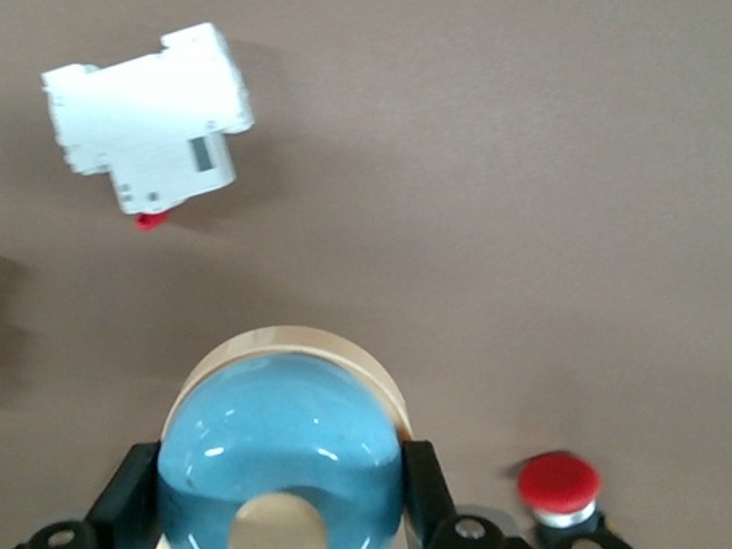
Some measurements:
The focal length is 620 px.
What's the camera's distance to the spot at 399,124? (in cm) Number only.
29.0

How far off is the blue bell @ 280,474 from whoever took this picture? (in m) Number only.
0.125

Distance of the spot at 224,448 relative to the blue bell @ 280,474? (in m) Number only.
0.013

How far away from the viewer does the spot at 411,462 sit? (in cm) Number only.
14.3

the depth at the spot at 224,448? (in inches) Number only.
5.0

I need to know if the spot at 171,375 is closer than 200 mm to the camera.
No.

